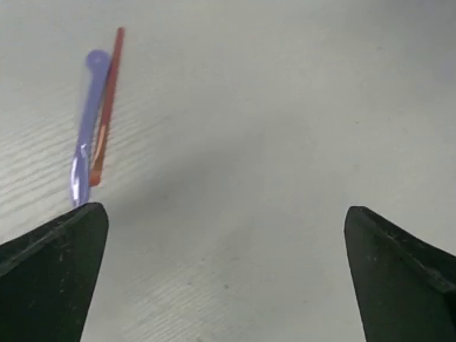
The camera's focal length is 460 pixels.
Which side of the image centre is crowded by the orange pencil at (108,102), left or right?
Left.
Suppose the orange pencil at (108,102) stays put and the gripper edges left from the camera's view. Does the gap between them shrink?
Yes.
